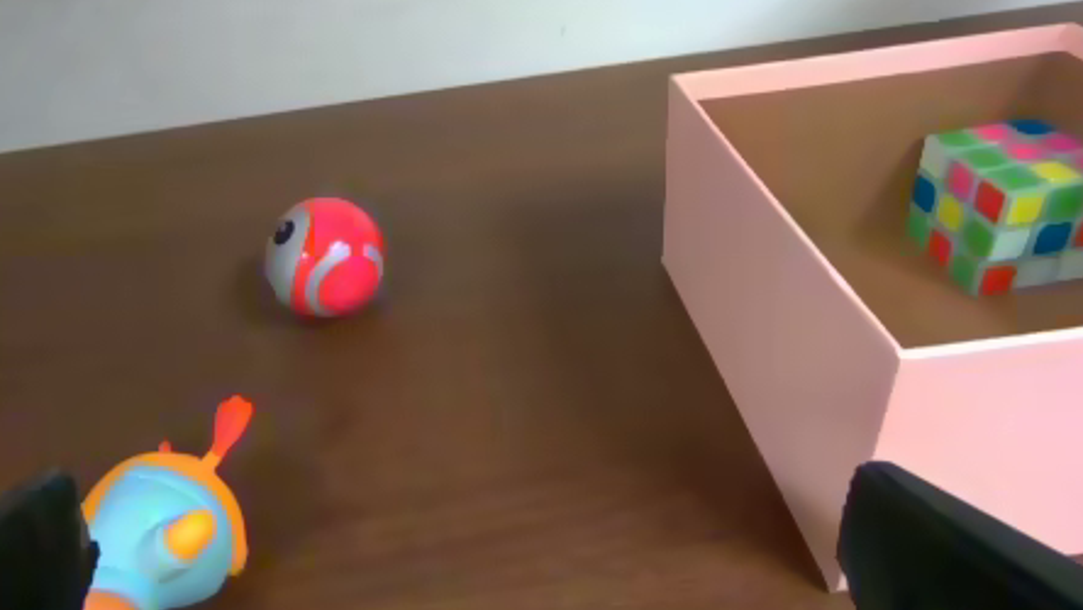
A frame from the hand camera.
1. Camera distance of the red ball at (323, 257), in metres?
0.375 m.
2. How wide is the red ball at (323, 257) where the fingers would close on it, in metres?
0.057 m.
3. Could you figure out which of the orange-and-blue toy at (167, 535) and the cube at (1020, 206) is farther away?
The cube.
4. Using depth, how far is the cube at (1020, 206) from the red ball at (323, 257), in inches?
12.1 in.
